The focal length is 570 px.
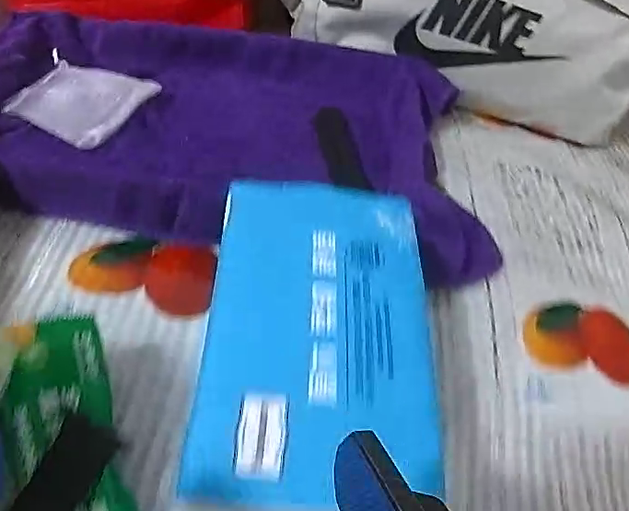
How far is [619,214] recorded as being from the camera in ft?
1.27

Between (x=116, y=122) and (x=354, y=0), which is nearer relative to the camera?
(x=116, y=122)

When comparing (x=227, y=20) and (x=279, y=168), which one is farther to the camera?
(x=227, y=20)

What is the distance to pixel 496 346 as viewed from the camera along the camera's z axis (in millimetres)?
285

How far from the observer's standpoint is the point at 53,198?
30.3cm

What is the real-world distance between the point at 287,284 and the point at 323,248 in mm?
24

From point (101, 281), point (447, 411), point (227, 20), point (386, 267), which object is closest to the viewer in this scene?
point (386, 267)

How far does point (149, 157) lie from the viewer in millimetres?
352

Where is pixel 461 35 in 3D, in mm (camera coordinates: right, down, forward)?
(122, -169, 412)

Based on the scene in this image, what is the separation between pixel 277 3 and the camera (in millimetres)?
505

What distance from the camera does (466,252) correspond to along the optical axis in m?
0.31

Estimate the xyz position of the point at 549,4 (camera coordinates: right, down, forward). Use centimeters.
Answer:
(19.9, -19.8, 39.8)

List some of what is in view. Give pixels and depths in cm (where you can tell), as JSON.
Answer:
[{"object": "black strap", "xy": [339, 148], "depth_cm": 38.2}, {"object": "blue tissue pack", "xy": [311, 346], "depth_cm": 19.8}, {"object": "grey Nike bag", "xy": [472, 5], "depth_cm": 40.2}, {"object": "white mesh pouch", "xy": [81, 102]}, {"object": "fruit-print tablecloth", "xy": [620, 401], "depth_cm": 27.0}, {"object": "purple towel", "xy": [215, 144], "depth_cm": 37.2}]

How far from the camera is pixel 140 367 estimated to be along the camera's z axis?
0.825 feet

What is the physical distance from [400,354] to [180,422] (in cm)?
10.2

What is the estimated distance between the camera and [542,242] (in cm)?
35.2

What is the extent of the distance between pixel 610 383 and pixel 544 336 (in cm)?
4.7

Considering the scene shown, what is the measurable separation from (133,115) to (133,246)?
0.13 metres
